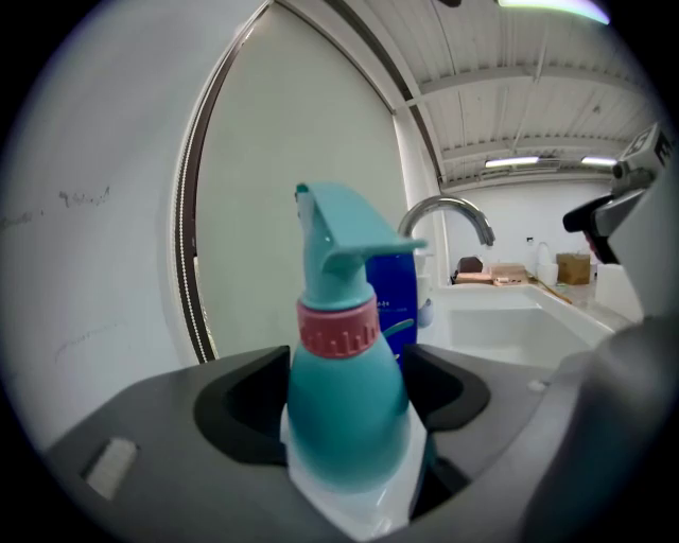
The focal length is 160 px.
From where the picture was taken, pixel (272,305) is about 27.9 cm away.
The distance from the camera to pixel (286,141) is 31.8 cm.
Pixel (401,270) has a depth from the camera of 14.0 cm.
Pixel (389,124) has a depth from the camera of 118.1 cm.
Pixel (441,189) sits 356.6 cm from the camera.
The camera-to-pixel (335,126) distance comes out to 49.1 cm.
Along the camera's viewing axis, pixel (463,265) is 229.9 cm out.
